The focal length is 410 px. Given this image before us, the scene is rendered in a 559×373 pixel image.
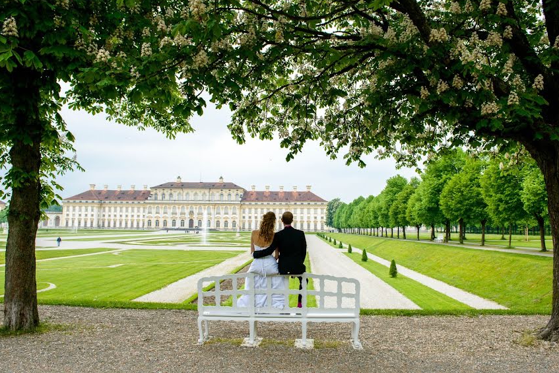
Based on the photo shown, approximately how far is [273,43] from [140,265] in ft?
59.8

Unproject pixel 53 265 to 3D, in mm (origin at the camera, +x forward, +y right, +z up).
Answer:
(19981, -10965, -3841)

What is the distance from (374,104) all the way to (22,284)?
6.14 metres

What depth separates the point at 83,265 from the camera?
20.2m

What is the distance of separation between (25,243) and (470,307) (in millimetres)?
12418

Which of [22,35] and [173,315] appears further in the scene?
[173,315]

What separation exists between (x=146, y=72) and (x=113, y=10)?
1.92 meters

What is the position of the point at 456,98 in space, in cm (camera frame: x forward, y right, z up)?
(534, 231, 115)

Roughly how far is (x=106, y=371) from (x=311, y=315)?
2.59 meters

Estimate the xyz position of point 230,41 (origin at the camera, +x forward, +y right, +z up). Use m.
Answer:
(5.16, -0.62, 1.82)

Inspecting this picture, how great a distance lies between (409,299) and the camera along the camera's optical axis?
14089 millimetres

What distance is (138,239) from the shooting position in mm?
49849

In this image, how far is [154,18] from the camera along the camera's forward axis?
542 centimetres

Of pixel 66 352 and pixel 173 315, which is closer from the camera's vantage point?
pixel 66 352

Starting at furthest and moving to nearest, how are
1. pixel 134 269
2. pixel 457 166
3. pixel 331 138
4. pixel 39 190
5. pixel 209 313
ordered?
1. pixel 457 166
2. pixel 134 269
3. pixel 331 138
4. pixel 39 190
5. pixel 209 313

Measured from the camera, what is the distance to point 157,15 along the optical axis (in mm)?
5570

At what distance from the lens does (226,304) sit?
41.5 ft

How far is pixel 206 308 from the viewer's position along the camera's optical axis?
5812 millimetres

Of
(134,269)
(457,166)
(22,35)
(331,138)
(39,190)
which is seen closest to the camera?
(22,35)

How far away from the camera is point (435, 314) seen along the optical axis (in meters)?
8.26

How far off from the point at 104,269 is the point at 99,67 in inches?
656

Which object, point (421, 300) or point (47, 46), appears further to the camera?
point (421, 300)

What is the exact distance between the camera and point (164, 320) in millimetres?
7335
